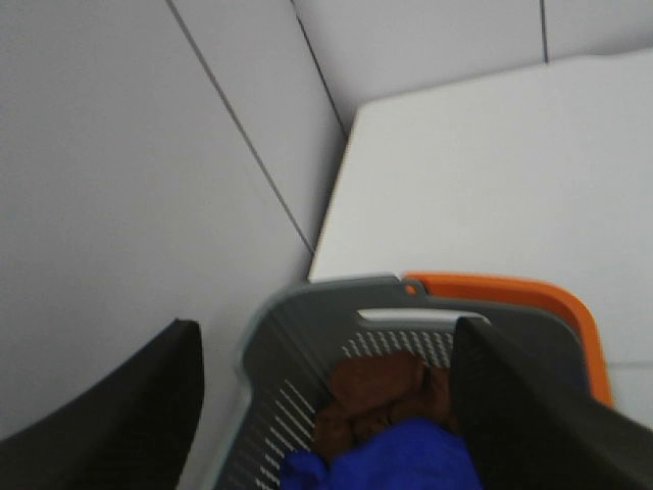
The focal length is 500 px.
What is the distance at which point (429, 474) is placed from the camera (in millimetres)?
415

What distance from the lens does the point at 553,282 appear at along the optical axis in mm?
571

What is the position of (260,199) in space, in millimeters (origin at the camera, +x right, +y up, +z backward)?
(-82, 30, -646)

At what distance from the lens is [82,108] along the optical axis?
39.3 centimetres

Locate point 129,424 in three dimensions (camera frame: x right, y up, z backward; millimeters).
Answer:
(-30, -31, -78)

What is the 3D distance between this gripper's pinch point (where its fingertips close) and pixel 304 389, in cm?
38.8

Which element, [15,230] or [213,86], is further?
[213,86]

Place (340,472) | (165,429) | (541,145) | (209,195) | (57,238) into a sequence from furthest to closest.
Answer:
1. (541,145)
2. (209,195)
3. (340,472)
4. (57,238)
5. (165,429)

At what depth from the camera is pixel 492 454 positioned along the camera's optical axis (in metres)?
0.097

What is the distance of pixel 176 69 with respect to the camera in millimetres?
506

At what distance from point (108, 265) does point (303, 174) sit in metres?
0.427

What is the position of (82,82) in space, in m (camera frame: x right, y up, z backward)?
(-0.189, 0.109, -0.395)

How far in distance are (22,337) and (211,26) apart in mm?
391

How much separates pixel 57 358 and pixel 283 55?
0.548 metres

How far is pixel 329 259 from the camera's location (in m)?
0.726

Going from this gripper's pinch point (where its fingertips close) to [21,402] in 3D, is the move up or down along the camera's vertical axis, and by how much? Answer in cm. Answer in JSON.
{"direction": "down", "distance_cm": 8.4}

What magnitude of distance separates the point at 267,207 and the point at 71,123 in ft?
1.008

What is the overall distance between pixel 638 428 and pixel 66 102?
40.6 centimetres

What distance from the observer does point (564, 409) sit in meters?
0.080

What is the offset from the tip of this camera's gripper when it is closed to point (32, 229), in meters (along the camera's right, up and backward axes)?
(-0.199, 0.027, -0.226)

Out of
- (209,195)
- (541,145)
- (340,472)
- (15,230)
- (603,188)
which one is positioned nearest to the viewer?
(15,230)

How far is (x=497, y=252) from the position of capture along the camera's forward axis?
2.061 ft

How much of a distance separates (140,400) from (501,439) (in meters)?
0.064

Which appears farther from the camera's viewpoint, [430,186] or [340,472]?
[430,186]

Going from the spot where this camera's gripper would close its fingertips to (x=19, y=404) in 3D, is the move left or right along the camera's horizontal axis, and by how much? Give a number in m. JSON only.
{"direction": "left", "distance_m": 0.195}

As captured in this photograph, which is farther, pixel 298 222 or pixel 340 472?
pixel 298 222

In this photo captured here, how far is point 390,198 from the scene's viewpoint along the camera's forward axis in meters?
0.772
